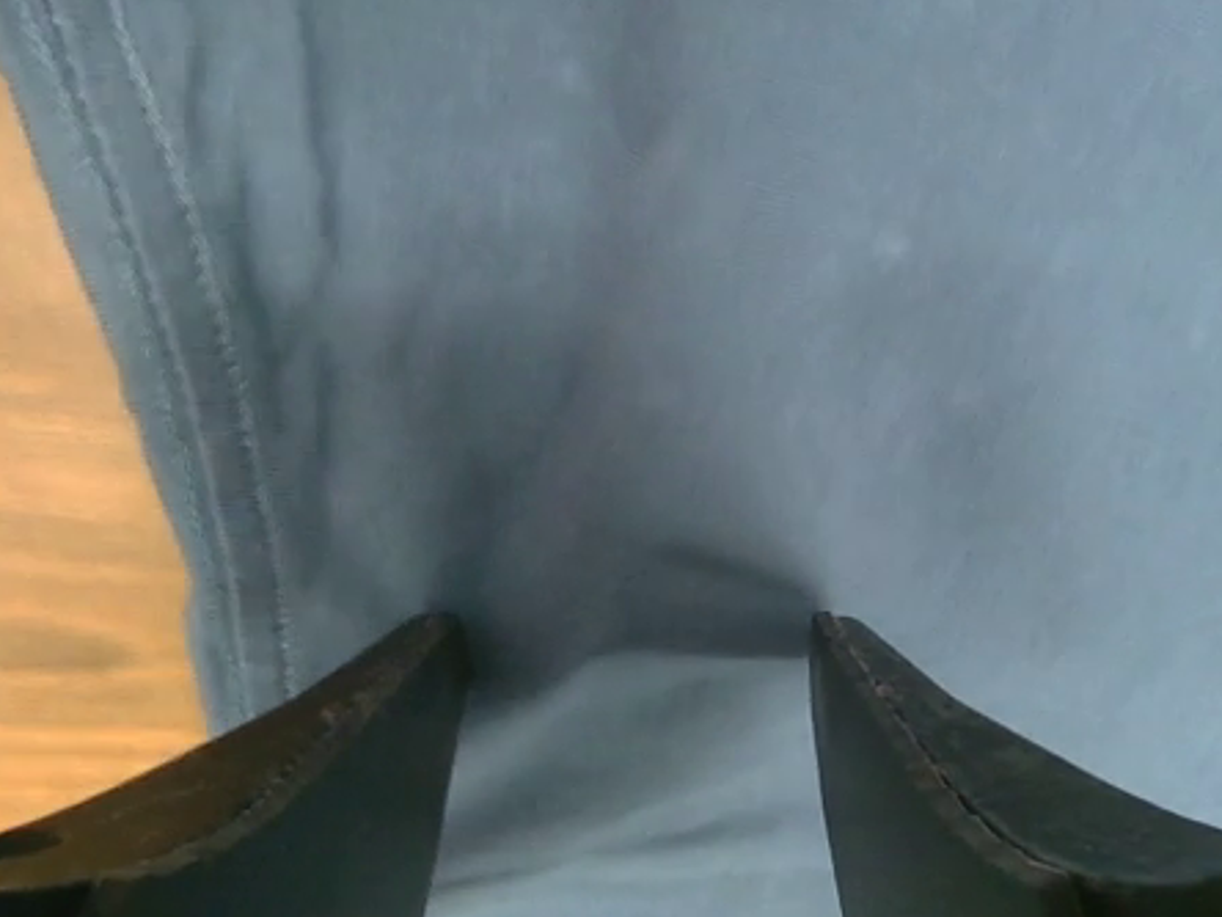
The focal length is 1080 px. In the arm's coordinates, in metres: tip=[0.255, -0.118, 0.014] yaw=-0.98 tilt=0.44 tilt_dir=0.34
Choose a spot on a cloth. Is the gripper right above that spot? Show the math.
Cloth: pixel (628, 254)
Going straight down, the gripper lands at: (633, 630)
Offset right in the picture: about 0.000 m
Offset up in the picture: about 0.053 m
Picture right, in the arm's axes = (cos(yaw), sin(yaw)) = (cos(-0.98), sin(-0.98)) = (0.557, -0.830)
Picture up, in the arm's axes = (-sin(yaw), cos(yaw)) = (0.830, 0.557)
Move = offset right * picture right + offset up * picture up = 0.000 * (0.557, -0.830) + 0.053 * (0.830, 0.557) = (0.044, 0.030) m
Goal = tip + move = (0.255, -0.118) + (0.044, 0.030) = (0.299, -0.088) m
Length of the move = sqrt(0.044^2 + 0.030^2) = 0.053 m
Lined up (within 0.02 m)? 0.053 >= 0.02, so no
